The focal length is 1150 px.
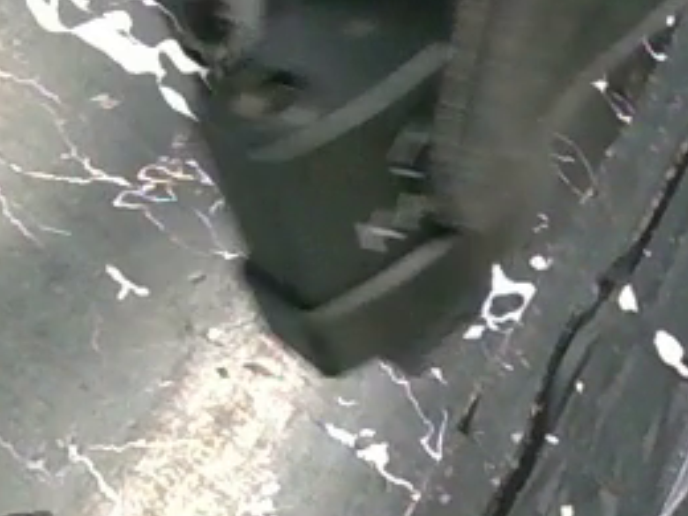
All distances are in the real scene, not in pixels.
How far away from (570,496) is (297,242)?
324 mm

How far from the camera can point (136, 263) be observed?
15.51 inches

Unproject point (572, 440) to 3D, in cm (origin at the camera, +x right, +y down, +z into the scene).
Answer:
(9.4, 7.5, 45.8)

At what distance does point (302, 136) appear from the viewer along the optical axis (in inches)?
5.98

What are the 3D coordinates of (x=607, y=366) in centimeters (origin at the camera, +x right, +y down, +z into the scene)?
(11.1, 4.6, 47.4)

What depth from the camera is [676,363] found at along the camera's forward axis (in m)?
0.49

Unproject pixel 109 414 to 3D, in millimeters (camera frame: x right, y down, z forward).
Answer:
(-76, 52, 378)

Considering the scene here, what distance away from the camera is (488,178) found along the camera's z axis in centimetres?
16.4

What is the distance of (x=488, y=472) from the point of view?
17.22 inches

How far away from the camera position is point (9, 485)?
359 mm

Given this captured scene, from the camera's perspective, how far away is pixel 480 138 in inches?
6.25

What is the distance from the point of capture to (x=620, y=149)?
50.1 centimetres

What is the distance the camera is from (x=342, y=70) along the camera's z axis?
0.16 m

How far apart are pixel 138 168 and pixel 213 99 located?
9.84 inches
